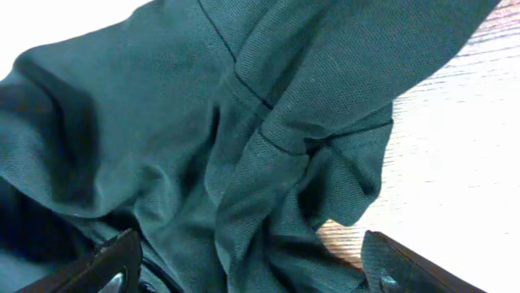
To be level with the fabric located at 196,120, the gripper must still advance 6 centimeters.
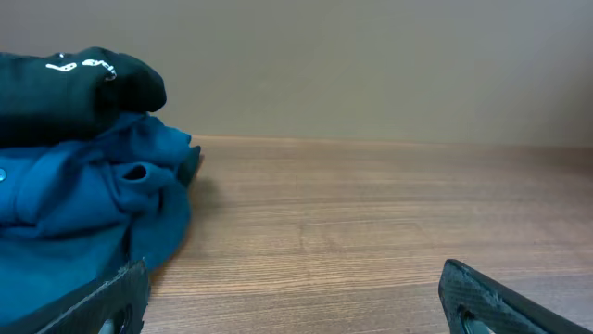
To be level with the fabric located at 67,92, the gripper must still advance 17 centimeters.
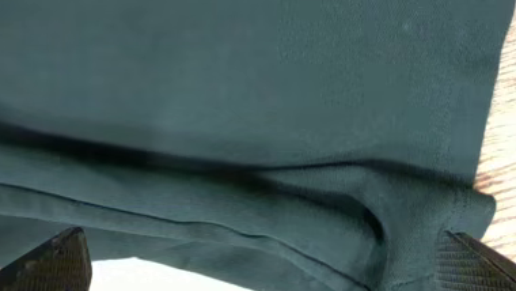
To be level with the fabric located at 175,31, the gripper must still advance 14 centimeters.
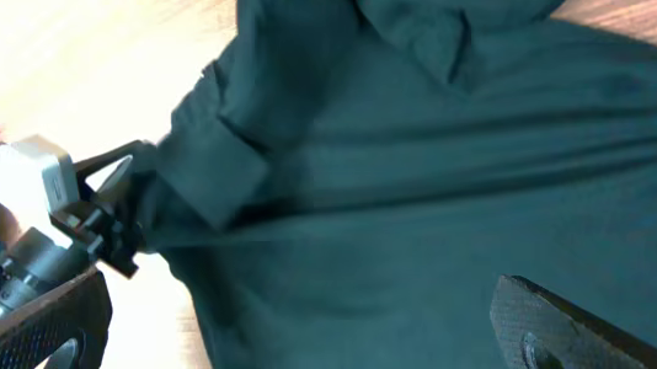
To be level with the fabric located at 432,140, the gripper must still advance 17 centimeters.
